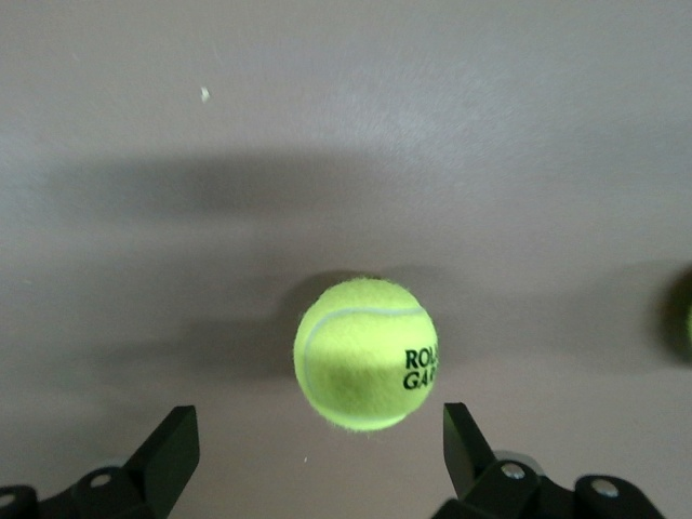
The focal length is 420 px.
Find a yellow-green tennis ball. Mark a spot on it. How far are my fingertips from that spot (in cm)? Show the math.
Where the fingertips would meet: pixel (320, 413), depth: about 16.4 cm
Yellow-green tennis ball: pixel (366, 340), depth: about 17.0 cm
Forward = object depth - fingertip depth = 17.0 - 16.4 = 0.6 cm
Right of the fingertips: about 1.8 cm
Down from the fingertips: about -2.8 cm
Straight-line distance = sqrt(forward^2 + right^2 + down^2) = sqrt(0.6^2 + 1.8^2 + (-2.8)^2) = 3.4 cm
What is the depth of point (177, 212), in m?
0.212
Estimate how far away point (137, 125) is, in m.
0.202
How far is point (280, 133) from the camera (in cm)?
20.4
